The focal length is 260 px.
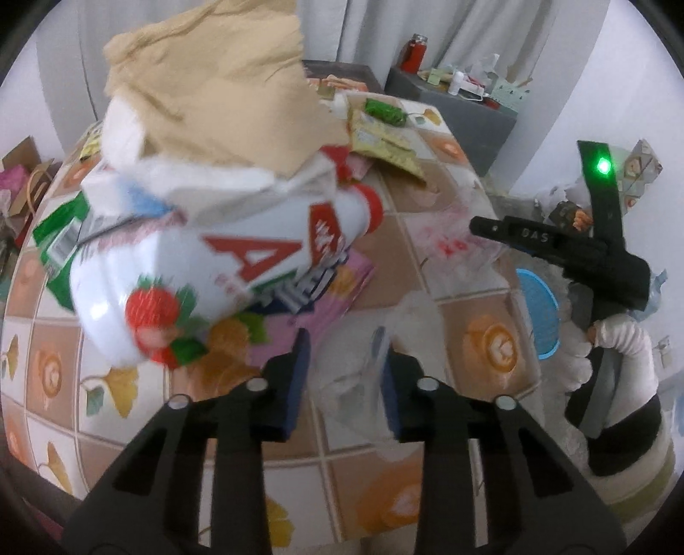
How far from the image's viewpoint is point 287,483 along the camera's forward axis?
0.12m

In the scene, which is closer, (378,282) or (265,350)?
(265,350)

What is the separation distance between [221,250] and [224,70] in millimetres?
102

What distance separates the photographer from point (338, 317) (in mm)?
185

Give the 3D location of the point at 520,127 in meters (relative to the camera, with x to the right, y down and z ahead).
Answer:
(0.888, -0.733, 0.952)

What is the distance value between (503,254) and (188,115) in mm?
306

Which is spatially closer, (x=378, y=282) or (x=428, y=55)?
(x=378, y=282)

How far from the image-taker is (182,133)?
0.274 feet

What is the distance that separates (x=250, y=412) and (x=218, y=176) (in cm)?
8.9

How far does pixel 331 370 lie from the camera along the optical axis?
6.58 inches

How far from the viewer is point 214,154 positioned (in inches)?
3.70

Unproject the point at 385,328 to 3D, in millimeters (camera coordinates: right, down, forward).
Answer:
(30, 42, 190)

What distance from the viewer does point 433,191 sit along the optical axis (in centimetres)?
28.7

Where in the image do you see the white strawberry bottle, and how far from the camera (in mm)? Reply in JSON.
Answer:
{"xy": [205, 273], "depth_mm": 100}

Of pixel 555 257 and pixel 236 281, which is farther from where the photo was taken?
pixel 555 257

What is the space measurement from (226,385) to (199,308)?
78mm

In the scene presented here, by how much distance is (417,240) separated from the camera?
0.789ft

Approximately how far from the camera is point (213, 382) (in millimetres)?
148
